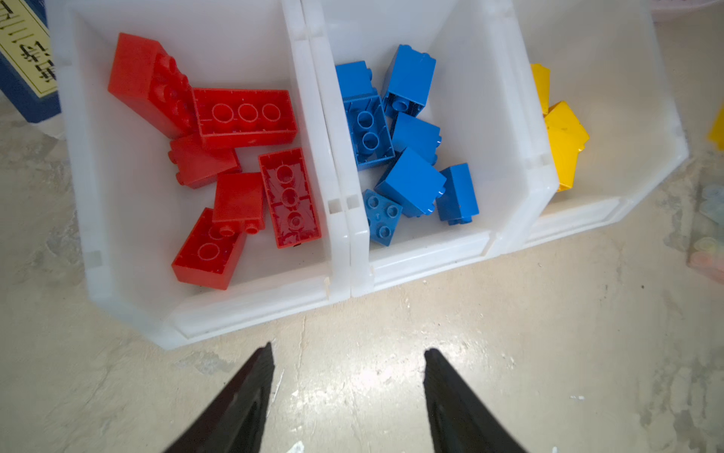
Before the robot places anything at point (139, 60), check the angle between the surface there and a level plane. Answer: approx. 2 degrees
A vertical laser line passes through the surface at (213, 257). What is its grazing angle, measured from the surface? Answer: approx. 57 degrees
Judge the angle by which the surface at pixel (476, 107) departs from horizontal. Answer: approx. 87 degrees
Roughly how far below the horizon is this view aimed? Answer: approx. 79 degrees
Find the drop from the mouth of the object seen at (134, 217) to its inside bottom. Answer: approx. 7.3 cm
